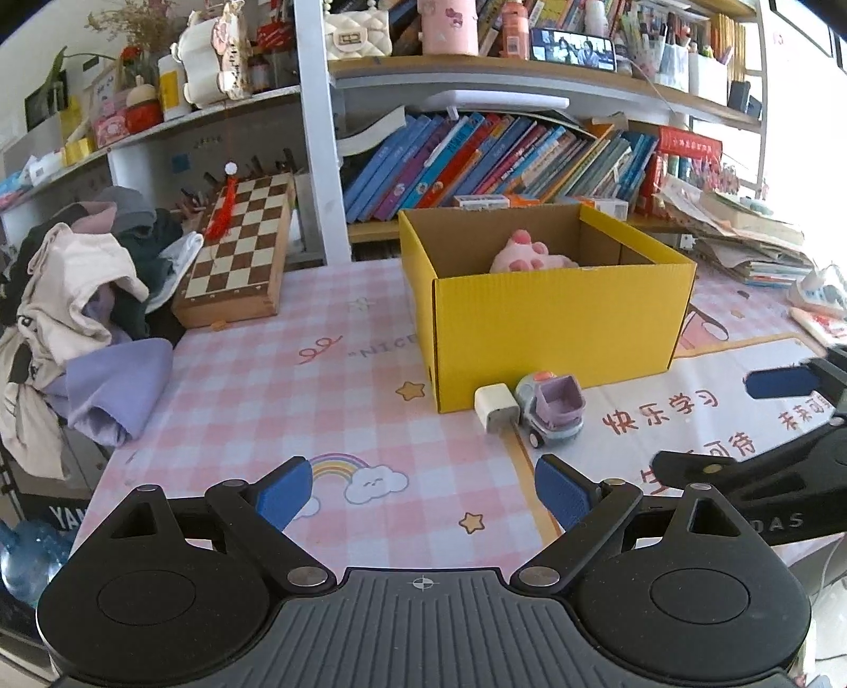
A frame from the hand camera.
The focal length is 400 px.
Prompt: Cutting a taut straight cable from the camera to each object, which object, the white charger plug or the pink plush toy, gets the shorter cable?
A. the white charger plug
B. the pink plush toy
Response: A.

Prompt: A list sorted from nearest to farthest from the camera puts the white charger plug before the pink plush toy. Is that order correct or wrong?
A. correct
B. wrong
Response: A.

